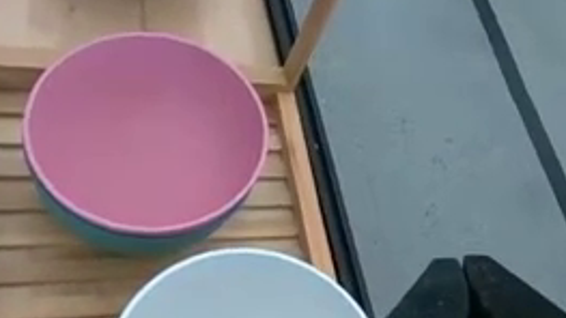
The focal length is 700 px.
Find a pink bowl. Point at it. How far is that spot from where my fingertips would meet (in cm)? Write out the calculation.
Where the fingertips would meet: at (455, 284), depth: about 10.9 cm
Pink bowl: at (143, 121), depth: about 48.7 cm
Forward = object depth - fingertip depth = 48.7 - 10.9 = 37.8 cm
Right of the fingertips: about -18.3 cm
Down from the fingertips: about -5.0 cm
Distance = sqrt(forward^2 + right^2 + down^2) = sqrt(37.8^2 + (-18.3)^2 + (-5.0)^2) = 42.3 cm
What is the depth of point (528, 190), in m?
1.892
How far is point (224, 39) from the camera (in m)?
0.631
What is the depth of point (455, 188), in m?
1.792
